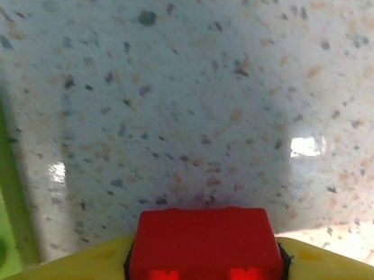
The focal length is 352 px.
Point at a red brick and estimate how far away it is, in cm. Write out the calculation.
Pixel: (202, 265)
Edges: (126, 274), (282, 274)
Size in pixels = 282 - 126 = 156 px
Actual size ≈ 3.3 cm
Depth = focal length * actual size / size in pixels = 352 * 3.3 / 156 = 7.4 cm
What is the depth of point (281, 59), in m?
0.083
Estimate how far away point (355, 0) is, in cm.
7.9
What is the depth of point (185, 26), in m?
0.078
